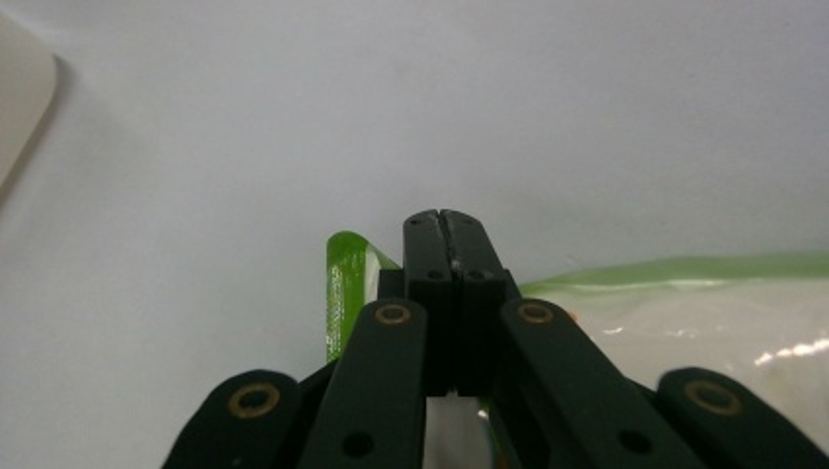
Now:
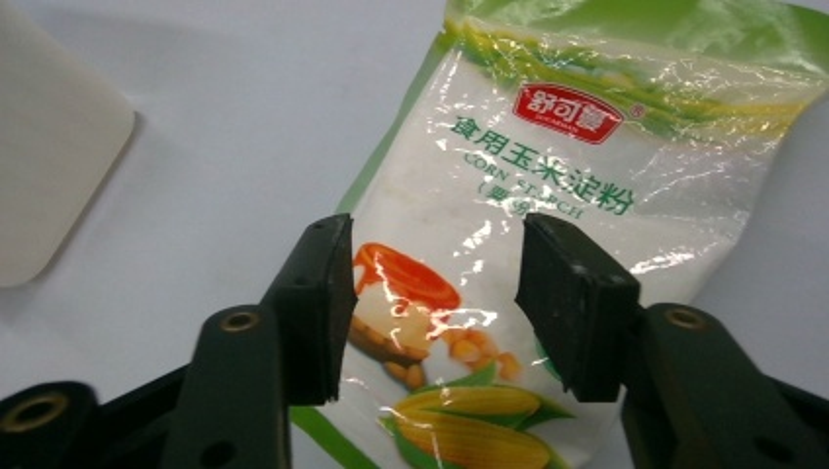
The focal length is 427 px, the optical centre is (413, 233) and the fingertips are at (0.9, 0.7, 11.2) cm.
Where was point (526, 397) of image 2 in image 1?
out of view
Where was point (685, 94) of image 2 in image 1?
out of view
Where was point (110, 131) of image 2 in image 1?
[21, 83]
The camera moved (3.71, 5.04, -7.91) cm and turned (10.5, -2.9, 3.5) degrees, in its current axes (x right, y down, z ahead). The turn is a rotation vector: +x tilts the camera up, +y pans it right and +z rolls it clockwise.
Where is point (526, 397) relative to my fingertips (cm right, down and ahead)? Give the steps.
In image 1: out of view, so can't triangulate
Depth by eye: about 13.0 cm
Right of the camera = (x - centre x) * depth / focal length = (526 - 413) * 13.0 / 427 = 3.4 cm
Down from the camera = (y - centre y) * depth / focal length = (397 - 233) * 13.0 / 427 = 5.0 cm
Offset = (right, down, depth) - fingertips = (3.4, 5.0, 13.0) - (0.9, 0.7, 11.2) = (2.5, 4.3, 1.8) cm
Between the fingers? no
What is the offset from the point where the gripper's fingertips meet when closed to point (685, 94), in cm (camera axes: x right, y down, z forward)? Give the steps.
In image 1: out of view, so can't triangulate
Depth by eye: about 16.5 cm
Right of the camera: about 10.6 cm
Down from the camera: about -5.5 cm
Offset = (right, down, depth) - fingertips = (10.6, -5.5, 16.5) - (0.9, 0.7, 11.2) = (9.7, -6.2, 5.3) cm
Between the fingers? no
